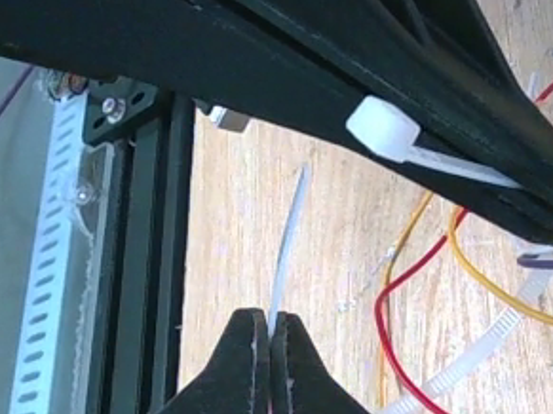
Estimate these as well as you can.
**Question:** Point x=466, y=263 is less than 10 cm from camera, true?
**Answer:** No

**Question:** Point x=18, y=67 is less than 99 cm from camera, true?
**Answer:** Yes

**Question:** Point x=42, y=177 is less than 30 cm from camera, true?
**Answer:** No

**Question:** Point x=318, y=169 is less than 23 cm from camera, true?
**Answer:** No

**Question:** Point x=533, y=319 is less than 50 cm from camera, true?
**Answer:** Yes

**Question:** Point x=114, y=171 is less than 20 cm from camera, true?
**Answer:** No

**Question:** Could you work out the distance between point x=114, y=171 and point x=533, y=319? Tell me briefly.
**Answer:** Somewhere around 26.3 cm.

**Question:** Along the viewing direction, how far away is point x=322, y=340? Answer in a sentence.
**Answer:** That's 27.6 cm.

